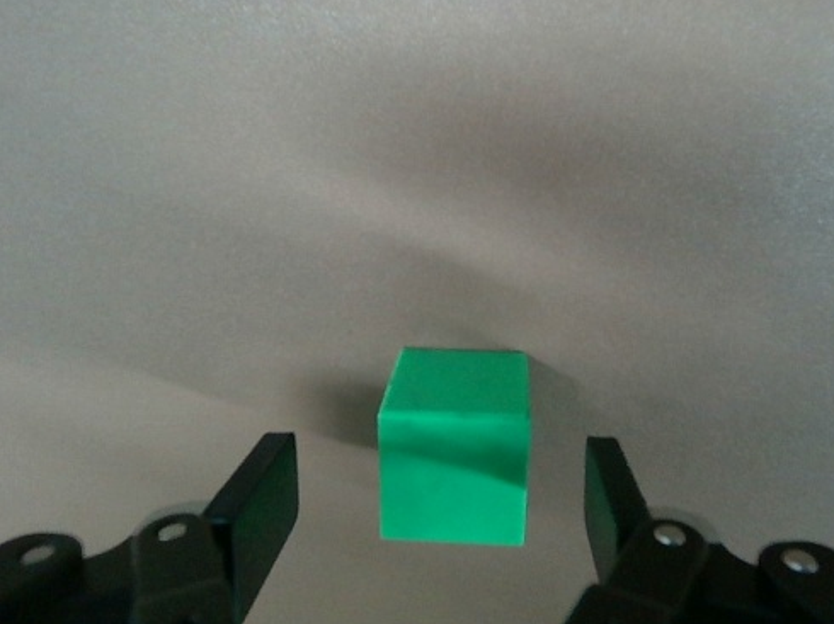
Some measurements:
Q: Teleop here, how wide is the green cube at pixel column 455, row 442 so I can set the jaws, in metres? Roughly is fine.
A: 0.03 metres
